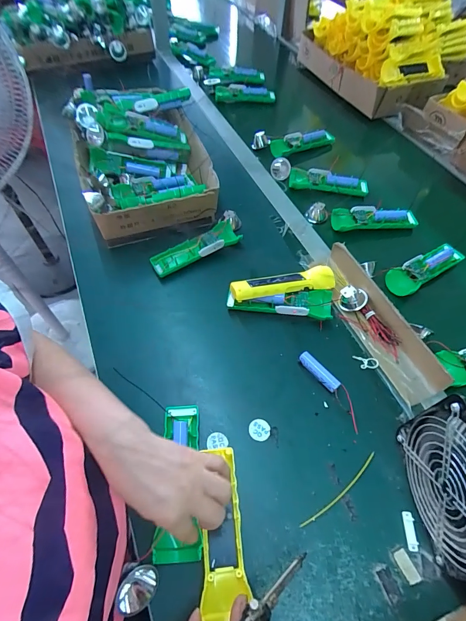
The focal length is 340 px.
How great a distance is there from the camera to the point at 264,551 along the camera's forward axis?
36.7 cm

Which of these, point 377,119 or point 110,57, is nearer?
point 377,119

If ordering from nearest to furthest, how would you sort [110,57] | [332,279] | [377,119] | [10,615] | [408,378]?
[10,615] < [408,378] < [332,279] < [377,119] < [110,57]

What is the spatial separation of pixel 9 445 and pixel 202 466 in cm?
16.3

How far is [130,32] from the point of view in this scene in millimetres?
1075

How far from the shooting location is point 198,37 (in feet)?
4.346

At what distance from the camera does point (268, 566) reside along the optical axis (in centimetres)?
36.0

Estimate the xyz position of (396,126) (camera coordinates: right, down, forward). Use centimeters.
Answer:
(44.3, -49.9, 91.0)

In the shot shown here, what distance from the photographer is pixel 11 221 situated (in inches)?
58.58

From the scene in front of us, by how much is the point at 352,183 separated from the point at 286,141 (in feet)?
0.700

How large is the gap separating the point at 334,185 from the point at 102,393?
61.6 cm

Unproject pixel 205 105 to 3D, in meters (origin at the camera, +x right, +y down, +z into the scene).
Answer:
(-0.073, -0.537, 0.880)

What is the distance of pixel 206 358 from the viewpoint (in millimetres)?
501

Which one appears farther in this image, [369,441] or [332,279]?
[332,279]

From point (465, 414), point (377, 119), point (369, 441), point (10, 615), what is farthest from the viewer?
point (377, 119)

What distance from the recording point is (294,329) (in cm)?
52.0

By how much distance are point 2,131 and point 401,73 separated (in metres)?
0.977

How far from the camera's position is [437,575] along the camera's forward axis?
357 mm

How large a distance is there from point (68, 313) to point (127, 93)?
93.1 centimetres

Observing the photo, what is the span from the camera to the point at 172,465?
0.309 m

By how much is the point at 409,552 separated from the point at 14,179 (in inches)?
64.62

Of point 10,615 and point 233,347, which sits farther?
point 233,347

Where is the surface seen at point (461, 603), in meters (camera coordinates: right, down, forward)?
(0.234, 0.301, 0.345)
